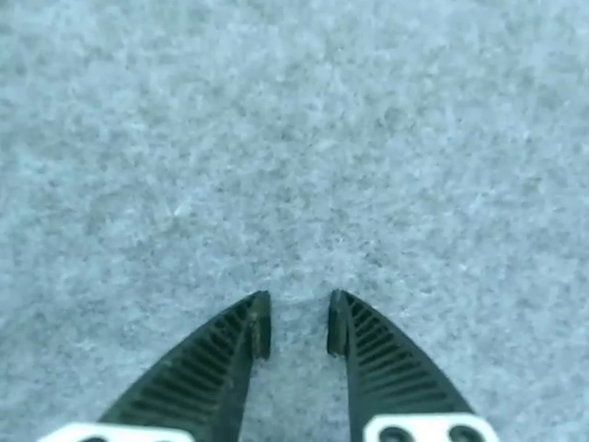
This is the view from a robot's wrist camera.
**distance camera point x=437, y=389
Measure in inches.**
approx. 3.5 in

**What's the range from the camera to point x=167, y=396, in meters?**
approx. 0.084 m

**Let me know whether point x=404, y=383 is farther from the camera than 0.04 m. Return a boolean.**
true

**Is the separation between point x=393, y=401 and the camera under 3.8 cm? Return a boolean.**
false

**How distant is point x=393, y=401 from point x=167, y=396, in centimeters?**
approx. 4.6 cm

